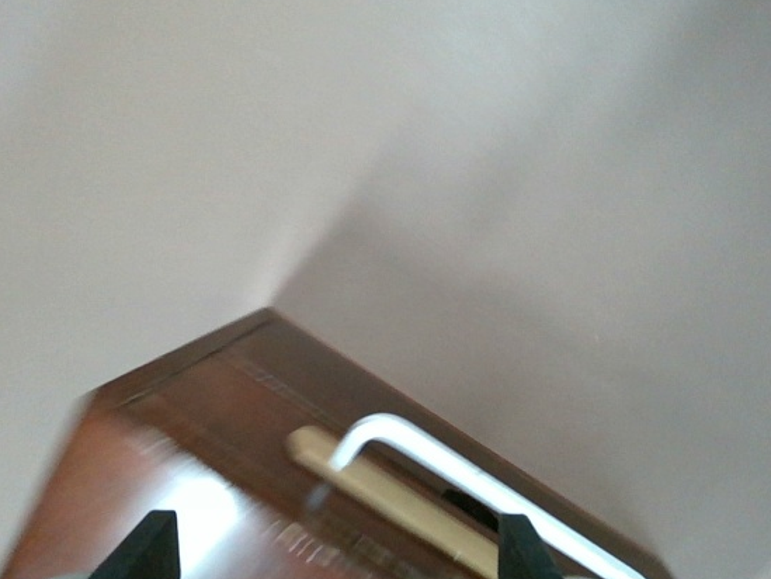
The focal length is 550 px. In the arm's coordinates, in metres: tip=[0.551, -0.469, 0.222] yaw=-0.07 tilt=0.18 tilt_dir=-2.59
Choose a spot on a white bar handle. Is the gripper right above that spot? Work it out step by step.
White bar handle: at (480, 485)
Going straight down, the gripper lands at: (404, 361)
Offset right in the picture ~ 0.046 m
Offset up in the picture ~ -0.019 m
Picture right, in the arm's axes = (cos(yaw), sin(yaw)) = (cos(-0.07), sin(-0.07)) = (0.998, -0.070)
Picture up, in the arm's axes = (-sin(yaw), cos(yaw)) = (0.070, 0.998)
Move = offset right * picture right + offset up * picture up = 0.046 * (0.998, -0.070) + (-0.019) * (0.070, 0.998) = (0.045, -0.022) m
Target = tip + move = (0.551, -0.469) + (0.045, -0.022) = (0.596, -0.491) m
Distance to move = sqrt(0.045**2 + (-0.022)**2) = 0.050 m
Lined up (within 0.02 m)? 0.050 >= 0.02, so no
